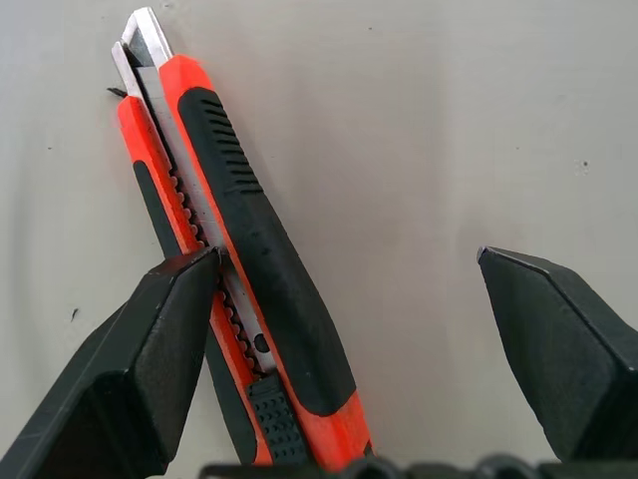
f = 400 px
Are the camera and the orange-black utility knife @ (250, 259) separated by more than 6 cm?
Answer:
yes
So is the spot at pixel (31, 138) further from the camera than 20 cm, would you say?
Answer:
no
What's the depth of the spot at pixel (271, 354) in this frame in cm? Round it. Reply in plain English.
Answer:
10 cm, roughly.
